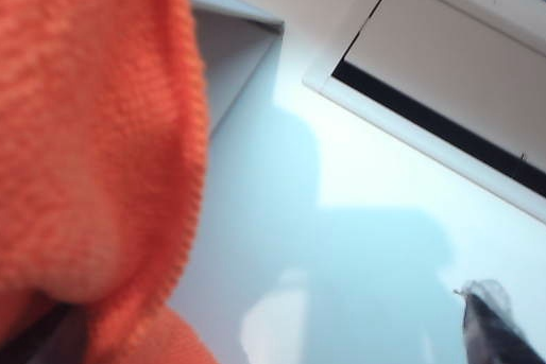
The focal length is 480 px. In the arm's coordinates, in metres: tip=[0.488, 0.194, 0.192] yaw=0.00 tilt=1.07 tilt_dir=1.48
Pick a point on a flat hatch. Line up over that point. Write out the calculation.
Flat hatch: pixel (507, 94)
Going straight down, the gripper lands at: (252, 351)
Gap right in the image ≈ 0.145 m
Gap up in the image ≈ 0.148 m
Image right, in the arm's axes = (cos(yaw), sin(yaw)) = (cos(0.00), sin(0.00)) = (1.000, 0.000)
Image up, in the arm's axes = (-sin(yaw), cos(yaw)) = (0.000, 1.000)
Move = gap right * image right + gap up * image up = 0.145 * (1.000, 0.000) + 0.148 * (0.000, 1.000) = (0.145, 0.148) m
Goal = tip + move = (0.488, 0.194) + (0.145, 0.148) = (0.633, 0.342) m
Length of the move = sqrt(0.145^2 + 0.148^2) = 0.207 m
Lined up to begin with (within 0.02 m)? 0.207 >= 0.02, so no
